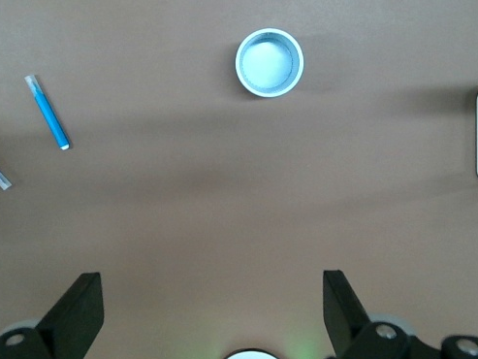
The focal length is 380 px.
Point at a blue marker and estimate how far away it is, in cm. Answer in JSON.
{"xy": [40, 98], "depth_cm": 60.9}
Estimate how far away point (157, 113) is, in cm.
61.7
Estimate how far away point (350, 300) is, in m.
0.122
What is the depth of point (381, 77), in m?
0.588
